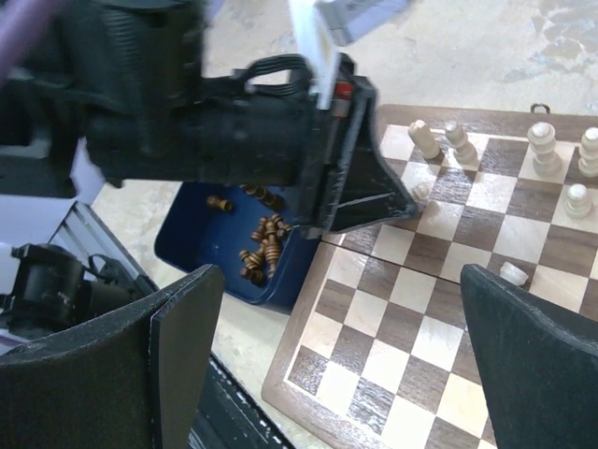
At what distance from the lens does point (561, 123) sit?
0.902 ft

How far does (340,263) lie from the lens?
0.343 m

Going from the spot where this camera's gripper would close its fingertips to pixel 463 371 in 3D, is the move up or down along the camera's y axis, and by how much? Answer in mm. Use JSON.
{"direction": "down", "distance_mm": 80}

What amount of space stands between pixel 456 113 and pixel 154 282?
0.409 meters

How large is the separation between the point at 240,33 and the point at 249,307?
0.432m

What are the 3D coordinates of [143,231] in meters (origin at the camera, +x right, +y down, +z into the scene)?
(-0.211, 0.010, 0.581)

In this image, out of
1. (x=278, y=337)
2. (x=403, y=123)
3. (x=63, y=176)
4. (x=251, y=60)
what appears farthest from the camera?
(x=251, y=60)

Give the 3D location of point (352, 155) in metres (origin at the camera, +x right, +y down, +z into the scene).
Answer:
(0.033, -0.042, 0.245)

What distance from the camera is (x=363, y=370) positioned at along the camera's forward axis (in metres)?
0.297

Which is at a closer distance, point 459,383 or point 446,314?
point 459,383

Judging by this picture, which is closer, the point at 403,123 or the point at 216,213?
the point at 403,123

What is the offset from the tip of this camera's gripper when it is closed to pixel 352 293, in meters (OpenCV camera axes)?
(0.028, 0.038, 0.178)

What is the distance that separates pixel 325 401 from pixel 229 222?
245mm

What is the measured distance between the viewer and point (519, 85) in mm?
331

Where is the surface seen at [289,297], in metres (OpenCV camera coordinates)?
(-0.008, 0.063, 0.354)

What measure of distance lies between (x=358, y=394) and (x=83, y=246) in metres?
0.526

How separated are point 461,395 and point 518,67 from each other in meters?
0.278

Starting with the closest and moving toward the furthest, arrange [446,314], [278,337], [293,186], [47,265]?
[293,186] < [446,314] < [278,337] < [47,265]

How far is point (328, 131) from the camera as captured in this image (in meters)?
0.214

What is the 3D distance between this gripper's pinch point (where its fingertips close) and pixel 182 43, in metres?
0.107

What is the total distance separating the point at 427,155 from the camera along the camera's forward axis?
0.326 metres

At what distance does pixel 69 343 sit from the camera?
0.080 metres

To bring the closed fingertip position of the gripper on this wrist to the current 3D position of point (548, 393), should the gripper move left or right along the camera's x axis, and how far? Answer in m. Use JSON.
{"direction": "right", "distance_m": 0.037}

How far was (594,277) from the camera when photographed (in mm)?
229

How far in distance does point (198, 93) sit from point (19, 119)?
0.077m

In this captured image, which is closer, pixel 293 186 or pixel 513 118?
pixel 293 186

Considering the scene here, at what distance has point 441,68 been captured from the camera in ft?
1.266
